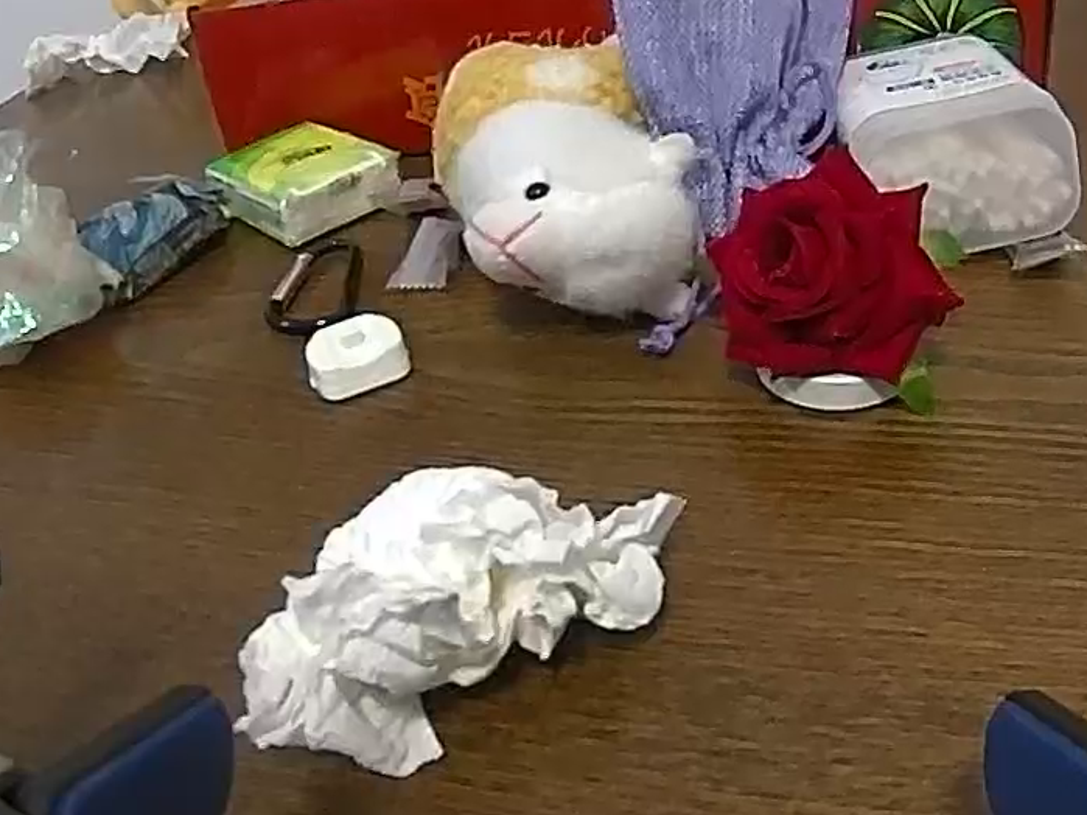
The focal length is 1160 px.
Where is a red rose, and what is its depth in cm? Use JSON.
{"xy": [829, 282], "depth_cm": 26.1}
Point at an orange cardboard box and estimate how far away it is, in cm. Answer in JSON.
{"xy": [346, 30], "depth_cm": 41.4}
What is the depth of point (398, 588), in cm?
20.2
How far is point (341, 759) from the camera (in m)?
0.211
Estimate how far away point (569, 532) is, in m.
0.216
